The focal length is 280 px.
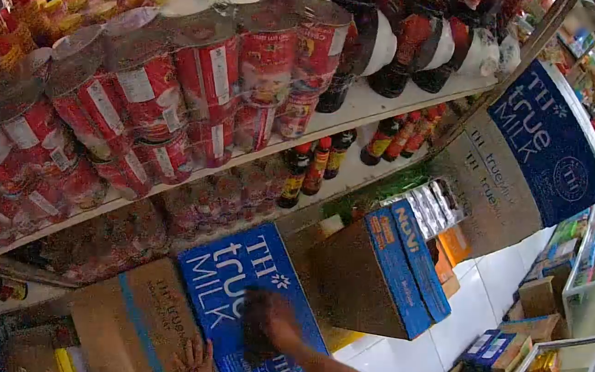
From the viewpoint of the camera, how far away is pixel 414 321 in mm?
487

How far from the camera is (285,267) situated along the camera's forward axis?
662 mm

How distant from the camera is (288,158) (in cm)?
58.7

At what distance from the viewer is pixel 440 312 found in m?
0.501

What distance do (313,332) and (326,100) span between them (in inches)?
20.77

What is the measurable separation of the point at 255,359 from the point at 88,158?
0.554 m

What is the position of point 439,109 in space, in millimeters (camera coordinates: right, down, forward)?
(446, -231, 774)

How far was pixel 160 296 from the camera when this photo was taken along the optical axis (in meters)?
0.549

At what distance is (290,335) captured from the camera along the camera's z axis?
1.953 ft

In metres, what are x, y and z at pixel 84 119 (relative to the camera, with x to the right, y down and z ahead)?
(-0.164, -0.054, 0.170)

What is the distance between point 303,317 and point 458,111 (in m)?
0.760

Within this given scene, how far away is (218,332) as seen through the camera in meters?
0.557

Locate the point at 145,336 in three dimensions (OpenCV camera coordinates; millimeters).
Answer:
(-328, 338, 497)

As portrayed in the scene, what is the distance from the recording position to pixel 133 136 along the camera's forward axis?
0.701 ft

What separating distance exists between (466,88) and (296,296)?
61.2cm

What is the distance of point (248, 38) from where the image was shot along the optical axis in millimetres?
194

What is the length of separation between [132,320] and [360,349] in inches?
39.25
